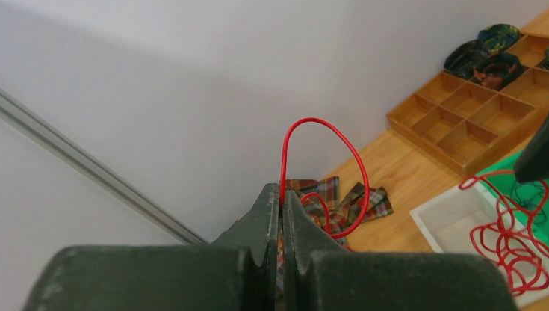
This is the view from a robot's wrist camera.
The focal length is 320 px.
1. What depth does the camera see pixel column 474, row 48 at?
~29.0 inches.
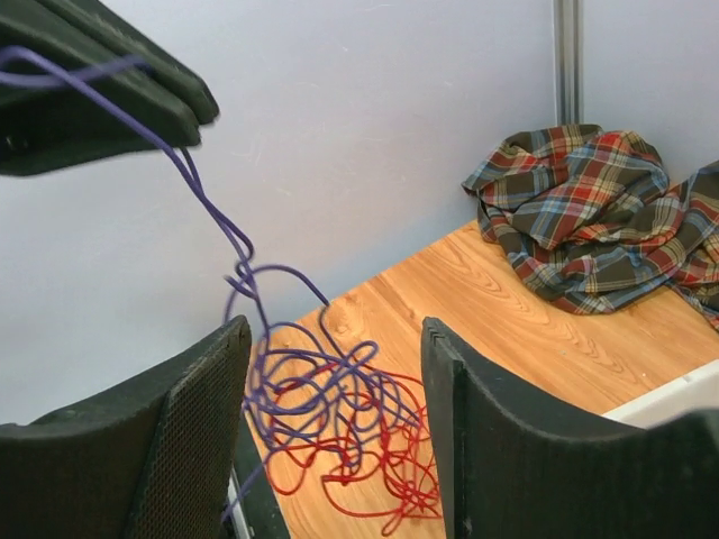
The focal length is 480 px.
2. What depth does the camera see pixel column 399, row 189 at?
~29.9 inches.
